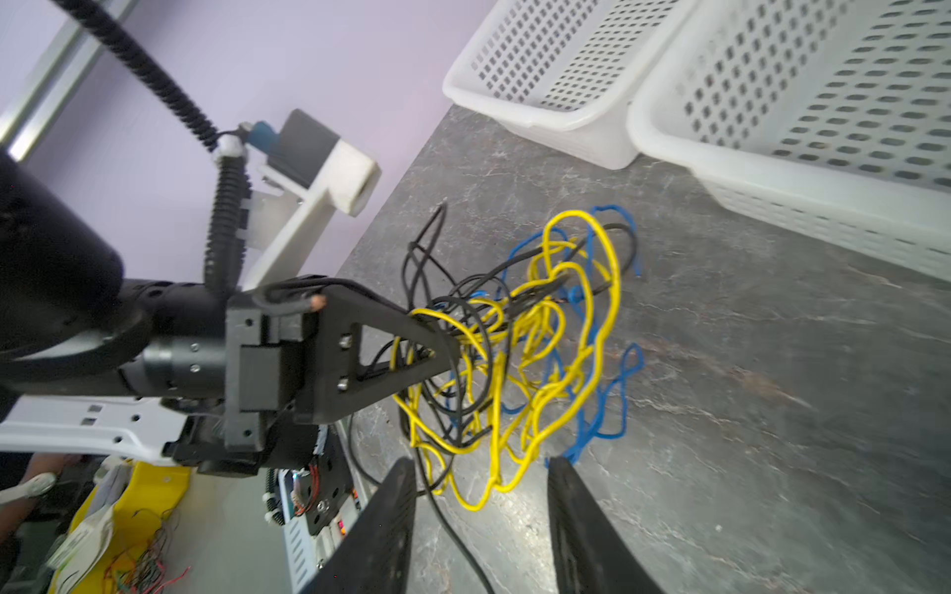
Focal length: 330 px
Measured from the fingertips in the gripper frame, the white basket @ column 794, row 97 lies 235 mm to the right, 93 mm up and 215 mm forward.
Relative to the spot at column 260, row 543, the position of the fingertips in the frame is higher.
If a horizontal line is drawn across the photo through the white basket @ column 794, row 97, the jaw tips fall below it.
